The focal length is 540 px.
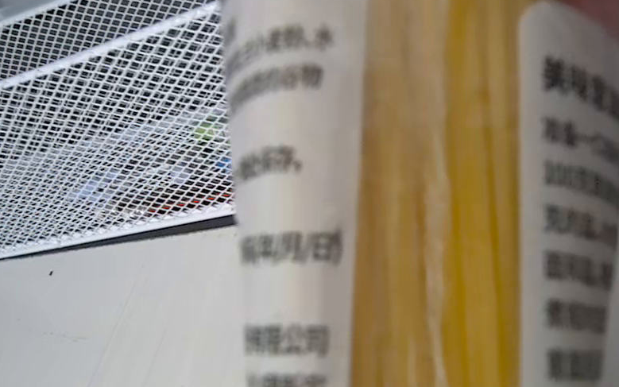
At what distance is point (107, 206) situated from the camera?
340 mm

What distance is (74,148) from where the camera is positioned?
0.30 m

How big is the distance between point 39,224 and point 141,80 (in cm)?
15.7

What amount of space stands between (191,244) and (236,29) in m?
0.26

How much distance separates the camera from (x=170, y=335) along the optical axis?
0.28 metres

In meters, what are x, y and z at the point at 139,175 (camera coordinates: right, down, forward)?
(-0.086, -0.007, 0.311)

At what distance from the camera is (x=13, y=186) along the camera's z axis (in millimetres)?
342

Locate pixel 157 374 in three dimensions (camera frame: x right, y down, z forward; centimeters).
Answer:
(-6.8, 8.0, 26.3)

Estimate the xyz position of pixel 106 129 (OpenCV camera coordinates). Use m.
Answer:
(-0.093, -0.027, 0.288)

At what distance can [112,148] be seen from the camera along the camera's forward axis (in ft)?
0.97

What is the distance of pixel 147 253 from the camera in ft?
1.07

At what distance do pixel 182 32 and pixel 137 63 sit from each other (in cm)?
2.9

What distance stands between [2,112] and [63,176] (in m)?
0.05

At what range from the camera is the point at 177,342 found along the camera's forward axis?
10.61 inches

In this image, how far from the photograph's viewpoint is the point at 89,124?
28.5 centimetres

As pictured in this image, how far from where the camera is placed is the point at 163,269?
310mm
